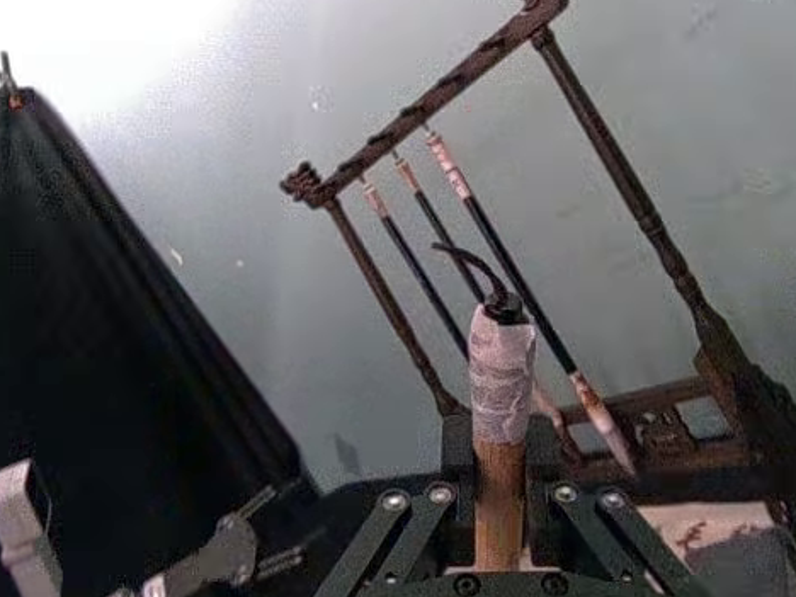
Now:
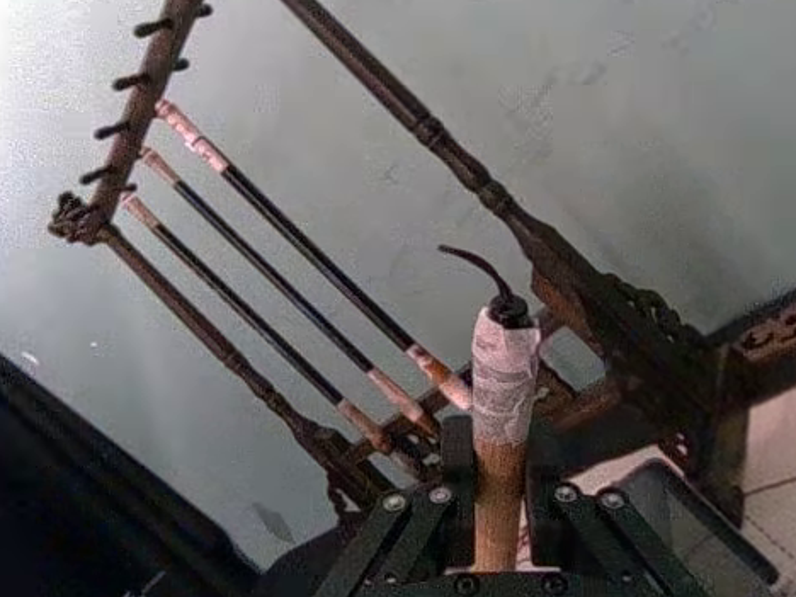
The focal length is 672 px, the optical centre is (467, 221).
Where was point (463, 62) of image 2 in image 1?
[667, 149]
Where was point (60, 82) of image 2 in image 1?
[298, 54]
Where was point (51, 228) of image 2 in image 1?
[283, 185]
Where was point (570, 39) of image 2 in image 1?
[768, 161]
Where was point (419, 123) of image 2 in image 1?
[645, 215]
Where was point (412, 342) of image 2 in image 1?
[575, 368]
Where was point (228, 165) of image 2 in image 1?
[470, 195]
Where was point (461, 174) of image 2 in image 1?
[666, 262]
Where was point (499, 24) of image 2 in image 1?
[709, 131]
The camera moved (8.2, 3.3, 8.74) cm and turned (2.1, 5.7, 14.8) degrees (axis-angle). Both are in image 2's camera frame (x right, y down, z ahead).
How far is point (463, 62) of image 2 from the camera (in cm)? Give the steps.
Same point in image 1: (667, 149)
Lens distortion: small
Without the rotation = (667, 149) rotated by (-2.1, -5.7, -14.8) degrees = (575, 136)
Parallax in x = 575 - 463 = 112 px
Pixels from centre = 575 - 467 = 108 px
Depth = (focal length × move right - pixels from centre × move ahead) / parallax = (672 × 8.2 - 108 × 8.74) / 112 = (5510.4 - 943.92) / 112 = 4566.48 / 112 = 40.8 cm
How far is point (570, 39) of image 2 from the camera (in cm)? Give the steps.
Same point in image 1: (768, 161)
Lens distortion: small
Without the rotation = (768, 161) rotated by (-2.1, -5.7, -14.8) degrees = (670, 124)
Parallax in x = 670 - 570 = 100 px
Pixels from centre = 670 - 467 = 203 px
Depth = (focal length × move right - pixels from centre × move ahead) / parallax = (672 × 8.2 - 203 × 8.74) / 100 = (5510.4 - 1774.22) / 100 = 3736.18 / 100 = 37.4 cm
